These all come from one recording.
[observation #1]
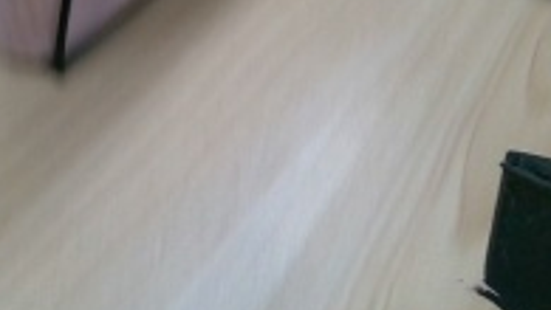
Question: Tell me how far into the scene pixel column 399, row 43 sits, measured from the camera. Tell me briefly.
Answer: 22.8 cm or so.

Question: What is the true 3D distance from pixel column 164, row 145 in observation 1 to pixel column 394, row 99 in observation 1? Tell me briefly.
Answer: It comes to 7.8 cm.

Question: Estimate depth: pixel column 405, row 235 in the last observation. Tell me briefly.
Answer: Maybe 19.0 cm.

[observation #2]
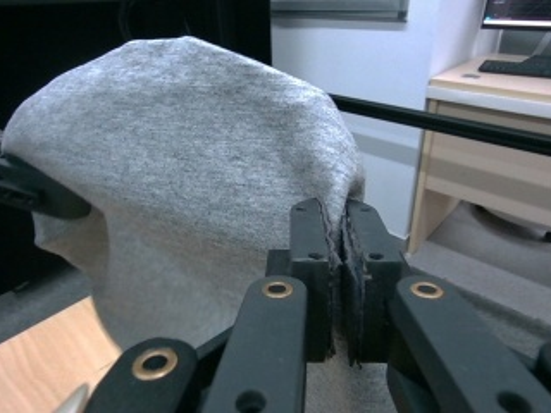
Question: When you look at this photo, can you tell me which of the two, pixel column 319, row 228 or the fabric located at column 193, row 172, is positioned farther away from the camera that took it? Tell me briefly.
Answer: The fabric located at column 193, row 172 lies farther out.

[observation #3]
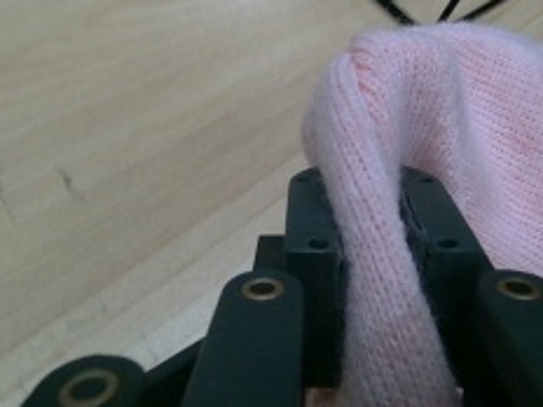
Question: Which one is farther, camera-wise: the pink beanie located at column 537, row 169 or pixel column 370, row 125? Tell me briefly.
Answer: The pink beanie located at column 537, row 169 lies farther out.

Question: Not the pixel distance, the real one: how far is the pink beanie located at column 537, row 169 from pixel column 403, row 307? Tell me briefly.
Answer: Roughly 6.8 cm in a straight line.

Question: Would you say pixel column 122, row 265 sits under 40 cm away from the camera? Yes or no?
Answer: Yes

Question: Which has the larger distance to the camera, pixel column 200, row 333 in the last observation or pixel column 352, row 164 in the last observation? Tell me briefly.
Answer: Probably pixel column 200, row 333 in the last observation.

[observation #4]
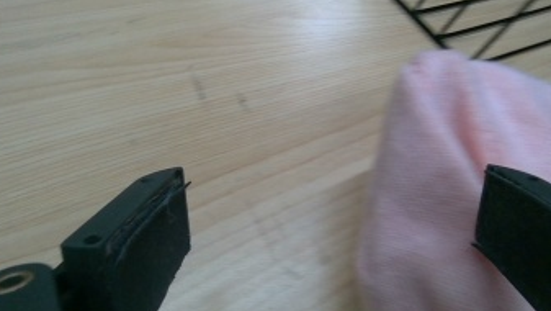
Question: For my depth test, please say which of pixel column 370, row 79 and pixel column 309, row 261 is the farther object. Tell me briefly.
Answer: The farther one is pixel column 370, row 79.

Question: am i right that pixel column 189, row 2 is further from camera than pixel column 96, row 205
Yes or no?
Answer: Yes

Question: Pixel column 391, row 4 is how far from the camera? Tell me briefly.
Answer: Somewhere near 27.8 cm.

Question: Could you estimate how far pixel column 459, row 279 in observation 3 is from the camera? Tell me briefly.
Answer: About 7.9 cm.

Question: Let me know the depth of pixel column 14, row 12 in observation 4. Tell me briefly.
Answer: 24.2 cm.

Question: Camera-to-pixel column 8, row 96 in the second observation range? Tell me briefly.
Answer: 124.9 cm.

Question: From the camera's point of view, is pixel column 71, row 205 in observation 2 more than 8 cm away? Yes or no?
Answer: Yes

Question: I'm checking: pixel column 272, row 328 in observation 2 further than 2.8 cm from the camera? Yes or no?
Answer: Yes

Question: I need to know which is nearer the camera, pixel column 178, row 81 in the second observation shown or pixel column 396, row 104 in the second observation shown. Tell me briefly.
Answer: The nearer one is pixel column 178, row 81 in the second observation shown.

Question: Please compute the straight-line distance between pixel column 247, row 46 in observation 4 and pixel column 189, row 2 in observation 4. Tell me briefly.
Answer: I get 6.2 cm.

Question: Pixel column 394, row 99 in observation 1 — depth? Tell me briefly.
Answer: Somewhere near 21.5 cm.

